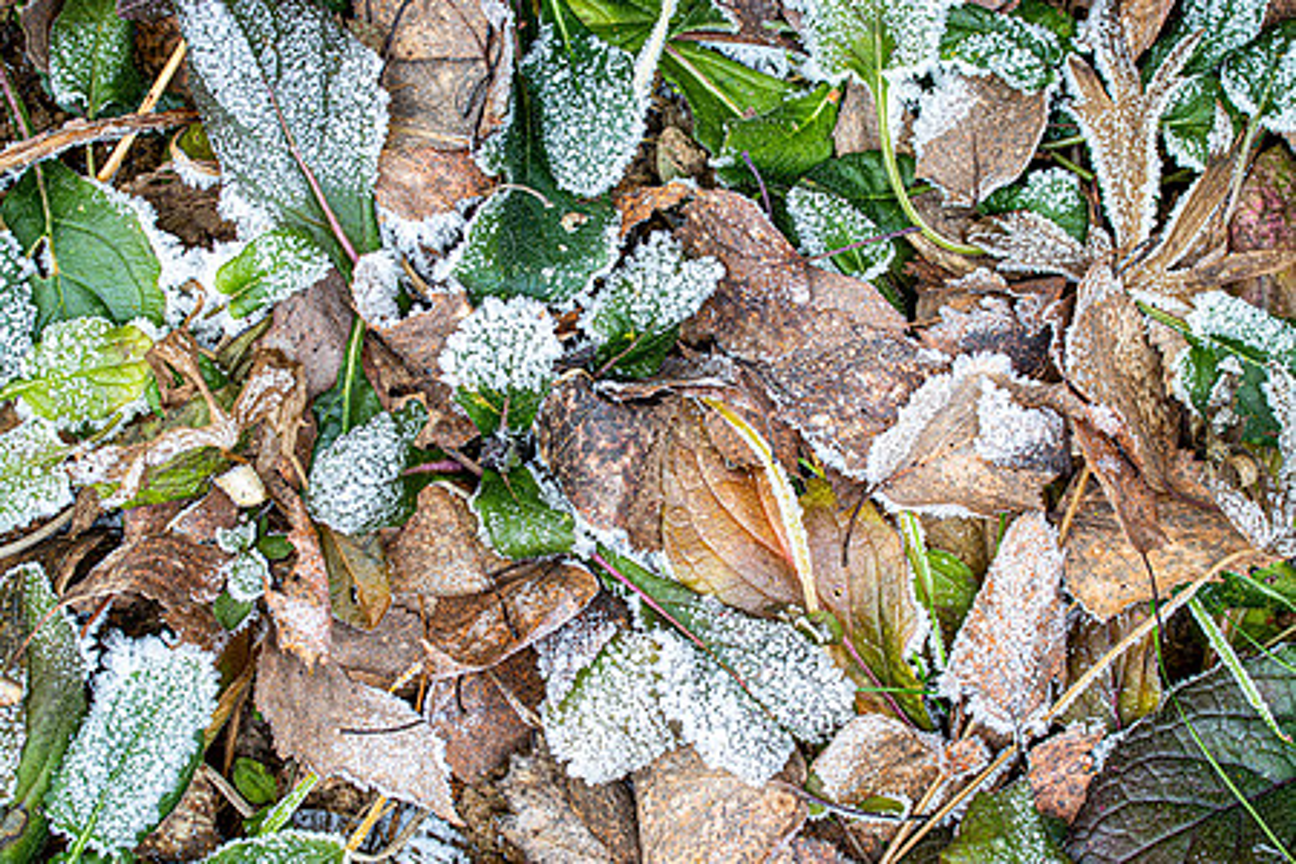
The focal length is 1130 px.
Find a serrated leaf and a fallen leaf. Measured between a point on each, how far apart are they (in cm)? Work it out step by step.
Serrated leaf: pixel (272, 272), depth ~ 27.2 cm
Fallen leaf: pixel (1012, 632), depth ~ 28.0 cm
Difference across the image ~ 20.2 cm
Depth difference = 28.0 - 27.2 = 0.8 cm
Distance = sqrt(difference across the image**2 + depth difference**2) = sqrt(20.2**2 + 0.8**2) = 20.2 cm
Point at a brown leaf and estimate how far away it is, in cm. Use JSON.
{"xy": [804, 332], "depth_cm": 27.9}
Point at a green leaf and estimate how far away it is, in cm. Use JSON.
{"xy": [781, 139], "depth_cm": 28.5}
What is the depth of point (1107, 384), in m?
0.275
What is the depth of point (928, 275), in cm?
29.0
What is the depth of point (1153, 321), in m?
0.288
